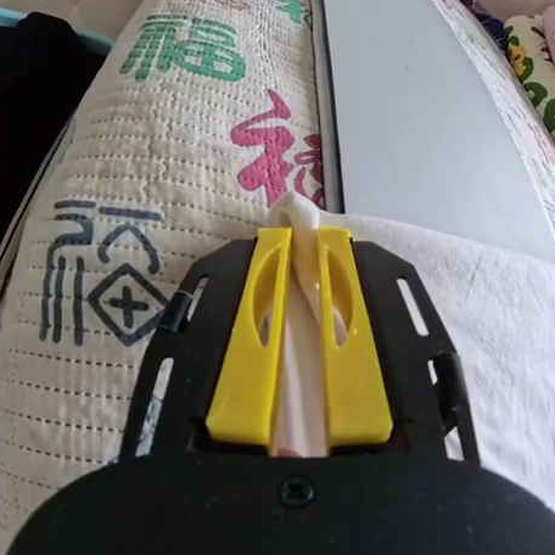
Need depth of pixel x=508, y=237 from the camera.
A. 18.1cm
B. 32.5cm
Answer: B
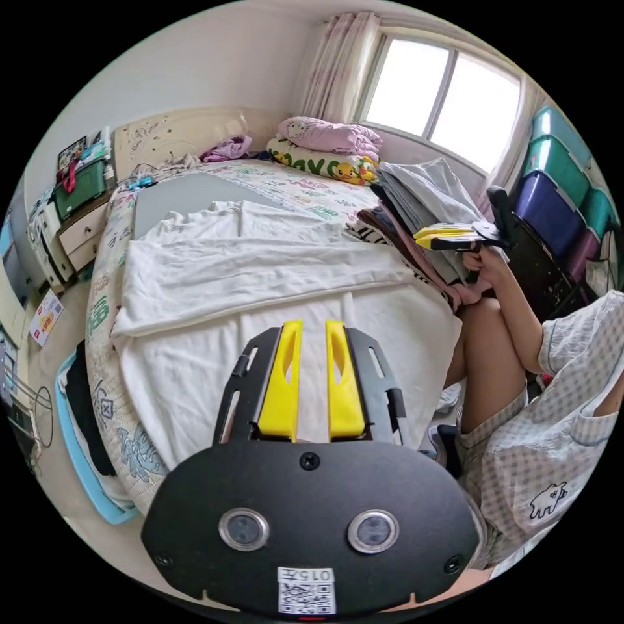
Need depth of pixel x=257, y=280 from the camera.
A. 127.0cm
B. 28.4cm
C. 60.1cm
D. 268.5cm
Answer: B
